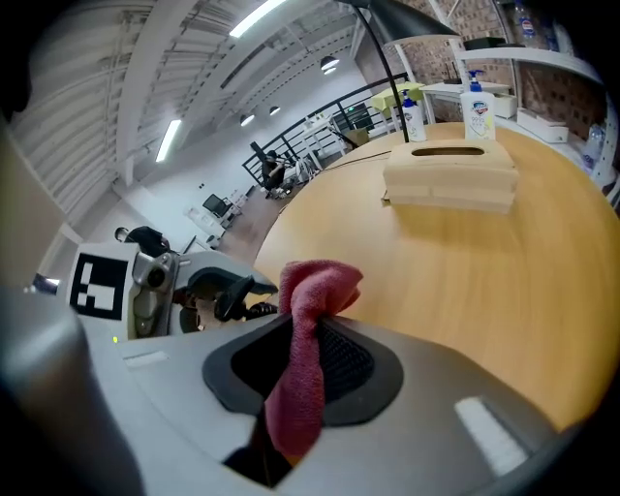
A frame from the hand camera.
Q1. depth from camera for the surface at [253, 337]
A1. 67 millimeters

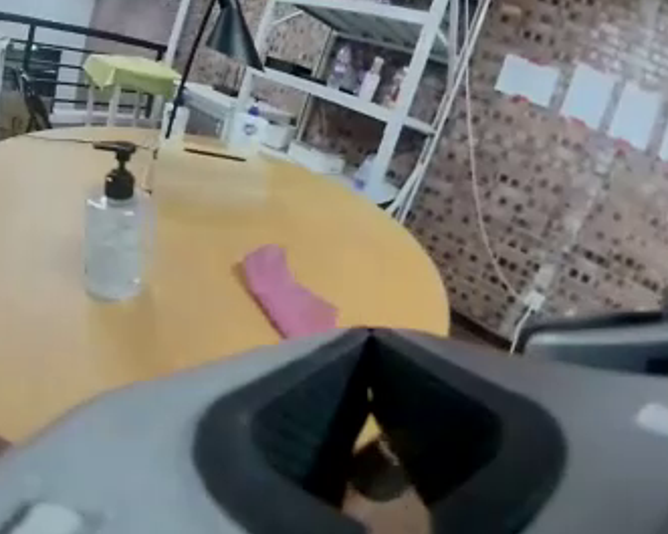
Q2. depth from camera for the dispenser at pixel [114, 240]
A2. 259 millimeters

